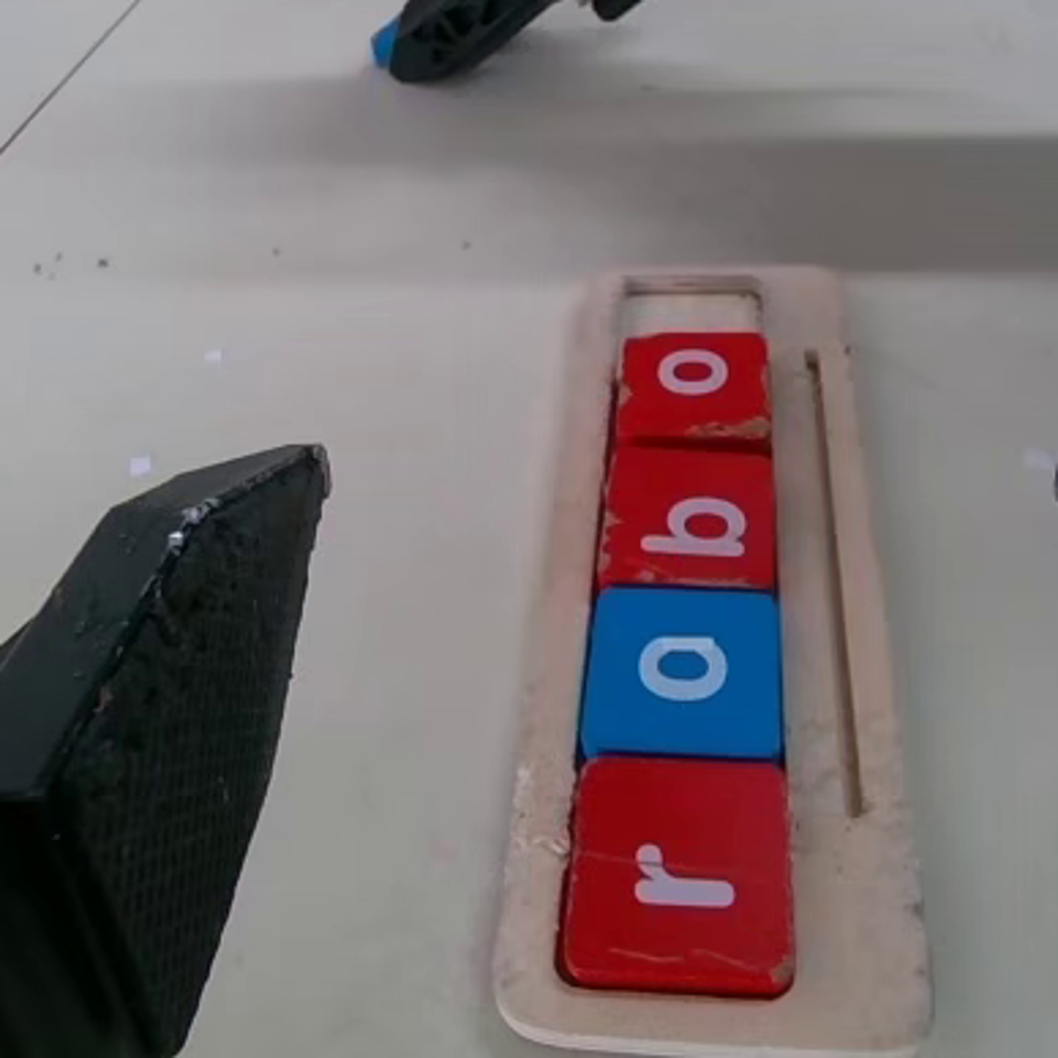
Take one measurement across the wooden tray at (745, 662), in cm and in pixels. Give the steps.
Real size ≈ 6.2 cm
Endpoints: (527, 662), (890, 662)
Size in pixels = 890 − 527 = 363 px
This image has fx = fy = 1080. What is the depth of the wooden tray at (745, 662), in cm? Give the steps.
Distance from the camera = focal length × real size ÷ size in pixels = 1080 × 6.2 ÷ 363 = 18.4 cm
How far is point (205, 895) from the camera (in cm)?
7.4
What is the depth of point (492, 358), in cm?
25.1
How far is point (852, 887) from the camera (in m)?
0.154
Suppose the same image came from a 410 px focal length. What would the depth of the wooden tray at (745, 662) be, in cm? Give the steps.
Distance from the camera = focal length × real size ÷ size in pixels = 410 × 6.2 ÷ 363 = 7.0 cm
